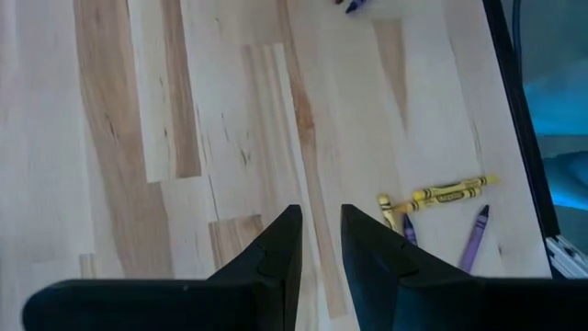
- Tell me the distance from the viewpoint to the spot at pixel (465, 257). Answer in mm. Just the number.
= 279
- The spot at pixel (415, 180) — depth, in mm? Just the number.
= 282
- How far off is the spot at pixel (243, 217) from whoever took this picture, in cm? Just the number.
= 25
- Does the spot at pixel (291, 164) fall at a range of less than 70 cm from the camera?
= yes
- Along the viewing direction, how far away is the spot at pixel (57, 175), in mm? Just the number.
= 234
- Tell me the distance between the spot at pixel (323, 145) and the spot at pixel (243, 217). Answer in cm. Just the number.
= 10
